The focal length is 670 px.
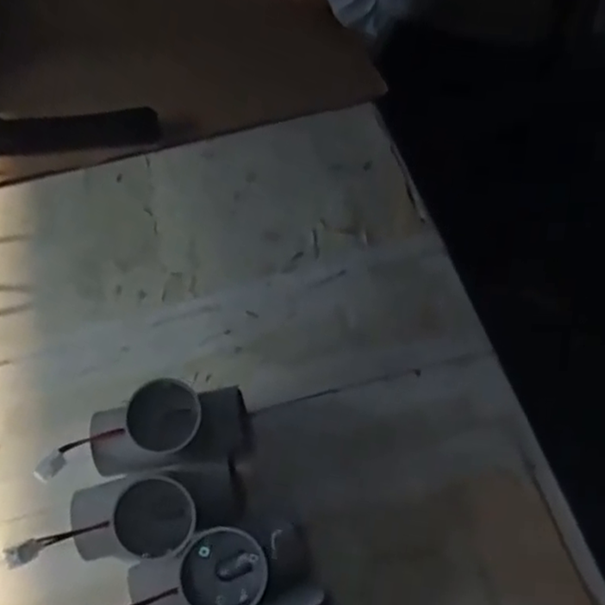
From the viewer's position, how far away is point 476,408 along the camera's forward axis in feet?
1.166

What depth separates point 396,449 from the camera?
1.126ft

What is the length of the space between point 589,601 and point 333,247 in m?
0.250

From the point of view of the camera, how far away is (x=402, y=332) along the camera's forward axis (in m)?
0.391

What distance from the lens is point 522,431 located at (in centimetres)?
34.6

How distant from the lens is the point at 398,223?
445 millimetres

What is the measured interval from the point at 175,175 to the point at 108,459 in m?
0.232

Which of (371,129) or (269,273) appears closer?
(269,273)

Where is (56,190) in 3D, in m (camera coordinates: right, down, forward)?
(-0.179, -0.082, 0.506)

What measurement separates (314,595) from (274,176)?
30.2 cm

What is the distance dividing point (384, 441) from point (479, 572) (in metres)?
0.078

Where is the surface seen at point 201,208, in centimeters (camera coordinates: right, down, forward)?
(-7.0, -6.6, 47.4)

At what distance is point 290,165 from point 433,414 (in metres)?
0.228

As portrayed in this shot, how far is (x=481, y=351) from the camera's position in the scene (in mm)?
380

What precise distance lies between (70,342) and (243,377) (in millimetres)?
113

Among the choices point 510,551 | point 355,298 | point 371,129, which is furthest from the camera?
point 371,129

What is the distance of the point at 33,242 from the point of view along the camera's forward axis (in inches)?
18.72

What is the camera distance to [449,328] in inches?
15.30

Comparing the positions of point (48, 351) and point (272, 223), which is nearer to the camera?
point (48, 351)

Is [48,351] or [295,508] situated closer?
[295,508]

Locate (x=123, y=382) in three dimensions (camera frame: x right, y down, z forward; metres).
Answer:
(-0.102, 0.046, 0.393)

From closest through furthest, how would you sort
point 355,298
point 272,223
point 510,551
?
point 510,551
point 355,298
point 272,223

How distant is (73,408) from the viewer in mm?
387
